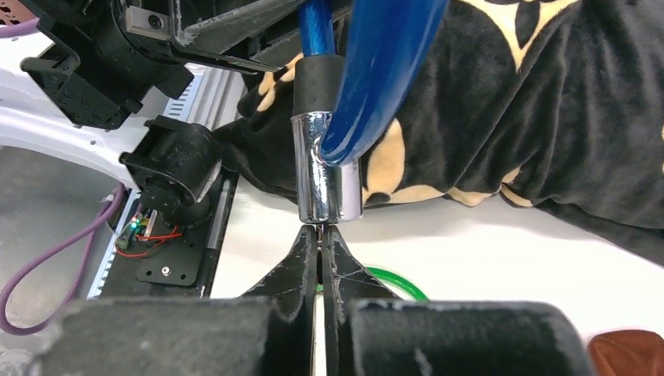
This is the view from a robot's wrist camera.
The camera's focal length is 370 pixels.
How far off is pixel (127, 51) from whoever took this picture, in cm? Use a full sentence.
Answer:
The z-distance from the camera to pixel (127, 51) is 22.9 cm.
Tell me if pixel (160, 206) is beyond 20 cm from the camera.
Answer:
Yep
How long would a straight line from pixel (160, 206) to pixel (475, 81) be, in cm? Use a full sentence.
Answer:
Measured in 3D, the distance from pixel (160, 206) to pixel (475, 81) is 35.4 cm.
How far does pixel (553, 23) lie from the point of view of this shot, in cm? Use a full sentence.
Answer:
Along the camera's viewing axis, pixel (553, 23) is 37.1 cm out.
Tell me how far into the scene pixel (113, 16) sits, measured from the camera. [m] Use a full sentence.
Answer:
Pixel (113, 16) sits 0.218 m from the camera.
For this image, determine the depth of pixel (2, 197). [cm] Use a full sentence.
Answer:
Measured from the camera, pixel (2, 197) is 46.3 cm away.
